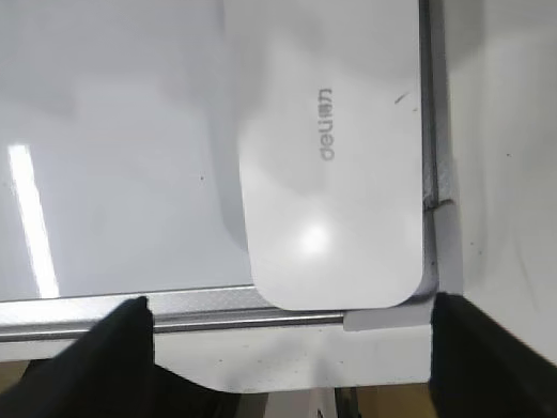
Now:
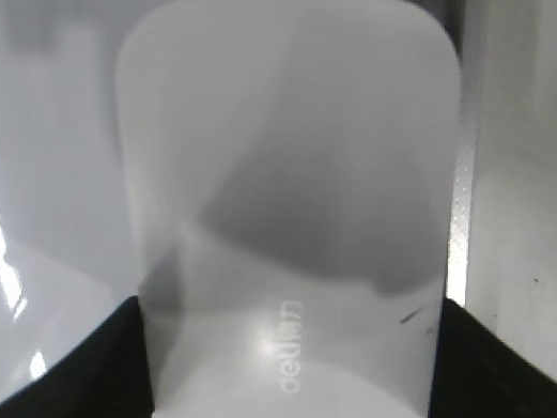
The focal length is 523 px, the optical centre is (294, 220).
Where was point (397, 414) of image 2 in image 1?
[400, 200]
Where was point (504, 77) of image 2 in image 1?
[468, 10]
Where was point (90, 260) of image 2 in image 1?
[202, 141]
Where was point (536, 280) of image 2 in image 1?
[508, 160]
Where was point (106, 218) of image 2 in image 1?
[214, 110]
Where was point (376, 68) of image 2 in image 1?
out of view
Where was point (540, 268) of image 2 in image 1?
[510, 151]
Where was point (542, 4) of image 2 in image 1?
out of view
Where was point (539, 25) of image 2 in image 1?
out of view
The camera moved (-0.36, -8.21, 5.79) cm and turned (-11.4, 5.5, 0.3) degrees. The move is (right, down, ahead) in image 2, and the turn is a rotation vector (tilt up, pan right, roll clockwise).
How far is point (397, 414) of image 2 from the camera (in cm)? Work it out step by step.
Same point in image 1: (400, 200)
Lens distortion: small
Corrected for the turn = (400, 200) rotated by (11.4, -5.5, -0.3) degrees = (350, 94)
Shift in y = 94 − 414 = -320 px
Pixels from centre = 94 − 220 = -126 px
Depth = (focal length × move down − pixels from centre × move ahead) / shift = (523 × (-8.21) − (-126) × 5.79) / (-320) = (-4293.83 − (-729.54)) / (-320) = -3564.29 / (-320) = 11.1 cm
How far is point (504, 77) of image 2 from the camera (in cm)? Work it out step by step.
Same point in image 1: (468, 10)
Lens distortion: small
Corrected for the turn = (468, 10) rotated by (11.4, -5.5, -0.3) degrees = (428, -116)
Shift in y = -116 − 77 = -193 px
Pixels from centre = -116 − 220 = -336 px
Depth = (focal length × move down − pixels from centre × move ahead) / shift = (523 × (-8.21) − (-336) × 5.79) / (-193) = (-4293.83 − (-1945.44)) / (-193) = -2348.39 / (-193) = 12.2 cm
